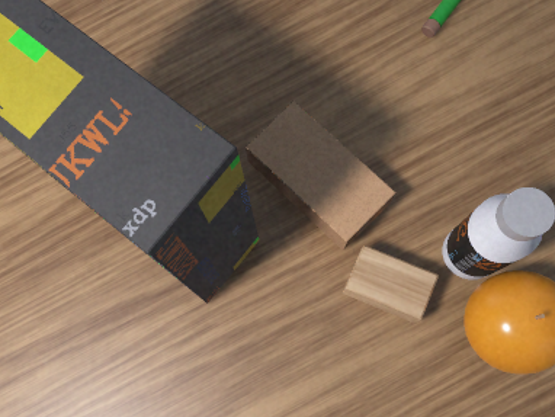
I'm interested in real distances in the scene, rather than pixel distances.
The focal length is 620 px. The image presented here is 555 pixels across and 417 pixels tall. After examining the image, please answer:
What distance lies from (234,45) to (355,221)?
192 mm

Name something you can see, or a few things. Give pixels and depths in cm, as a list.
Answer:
- bottle (499, 233): 39.3 cm
- box (318, 175): 47.7 cm
- block (390, 284): 45.8 cm

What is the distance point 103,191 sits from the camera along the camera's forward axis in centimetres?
29.5

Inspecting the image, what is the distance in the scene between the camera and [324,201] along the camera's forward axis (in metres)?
0.47

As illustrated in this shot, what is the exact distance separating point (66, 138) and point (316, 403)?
10.94 inches

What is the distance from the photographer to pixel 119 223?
0.955 ft

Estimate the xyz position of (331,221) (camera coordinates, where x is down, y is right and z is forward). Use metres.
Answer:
(0.010, 0.040, 0.468)

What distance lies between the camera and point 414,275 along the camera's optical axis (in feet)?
1.51

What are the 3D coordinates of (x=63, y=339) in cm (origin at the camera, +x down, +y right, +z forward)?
(10.4, -17.1, 48.3)

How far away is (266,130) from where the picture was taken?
0.49m

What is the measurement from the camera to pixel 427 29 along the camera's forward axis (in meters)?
0.53

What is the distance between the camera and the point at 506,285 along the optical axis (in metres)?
0.43

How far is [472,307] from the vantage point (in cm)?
43.9
